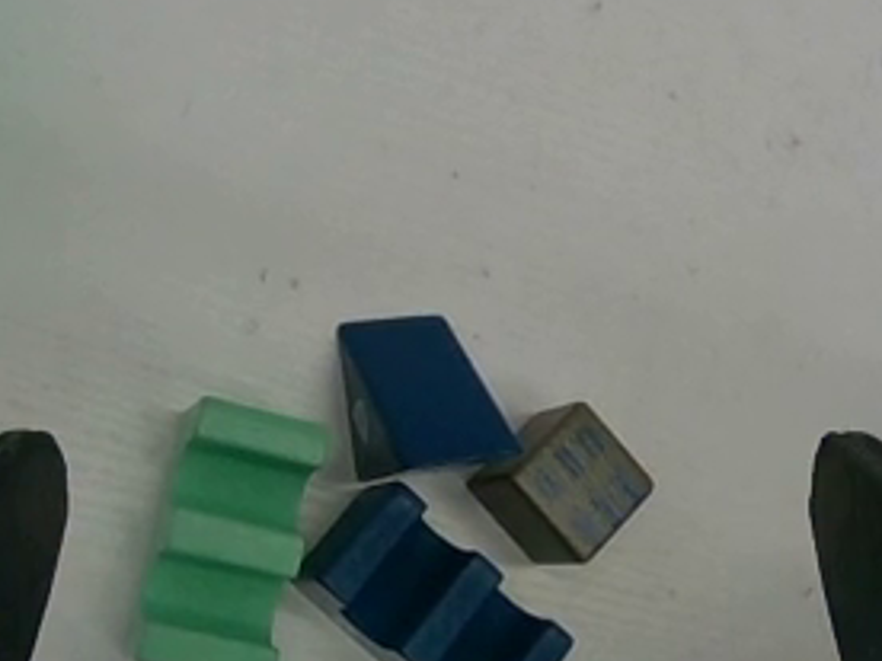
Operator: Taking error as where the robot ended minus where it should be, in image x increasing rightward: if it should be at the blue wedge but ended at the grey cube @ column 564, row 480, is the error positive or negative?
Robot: positive
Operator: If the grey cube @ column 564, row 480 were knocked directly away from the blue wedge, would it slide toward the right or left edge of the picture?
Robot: right
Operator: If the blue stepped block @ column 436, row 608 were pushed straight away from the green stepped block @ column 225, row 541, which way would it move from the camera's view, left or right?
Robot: right
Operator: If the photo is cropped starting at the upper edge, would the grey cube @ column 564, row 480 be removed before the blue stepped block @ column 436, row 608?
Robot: yes
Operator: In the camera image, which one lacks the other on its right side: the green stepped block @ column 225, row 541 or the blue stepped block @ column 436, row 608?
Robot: the blue stepped block
